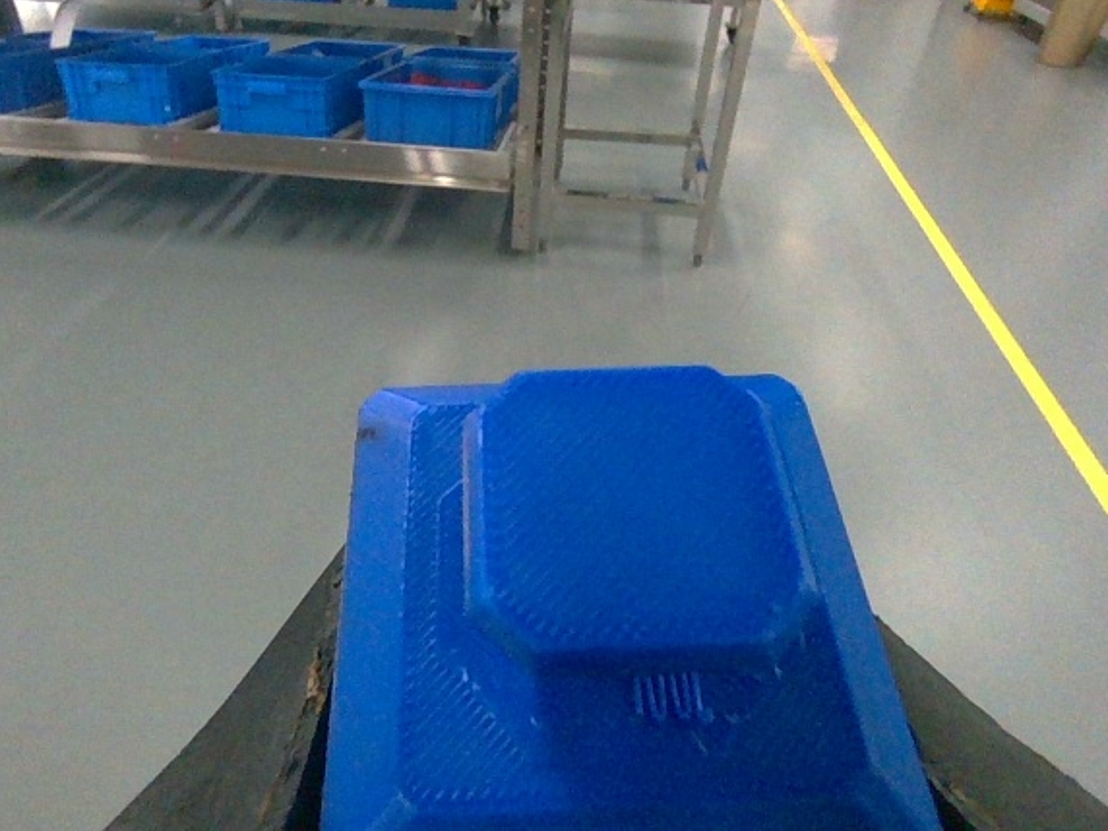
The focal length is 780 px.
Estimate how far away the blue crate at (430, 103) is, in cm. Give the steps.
Physical span ≈ 35.0 cm
Edge pixels: (366, 100), (501, 108)
Span in pixels = sqrt((501 - 366)^2 + (108 - 100)^2) = 135 px
Distance = focal length * physical span / span in pixels = 780 * 35.0 / 135 = 202.2 cm
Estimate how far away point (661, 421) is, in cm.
7.1
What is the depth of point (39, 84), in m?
2.230
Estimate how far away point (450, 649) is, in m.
0.064
